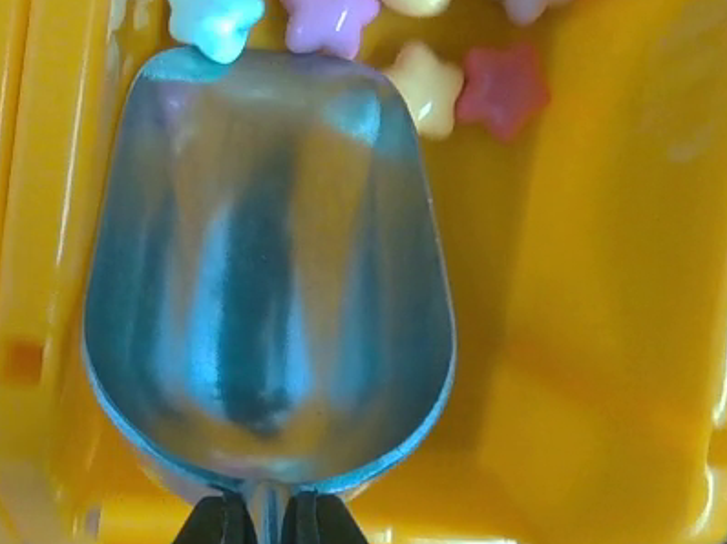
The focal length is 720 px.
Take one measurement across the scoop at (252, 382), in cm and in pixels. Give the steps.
True size ~ 5.3 cm
Opposite edges: (94, 382), (450, 382)
Apparent size = 450 - 94 = 356 px
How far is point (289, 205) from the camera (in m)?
0.131
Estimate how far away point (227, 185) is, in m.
0.132
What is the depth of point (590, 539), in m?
0.140
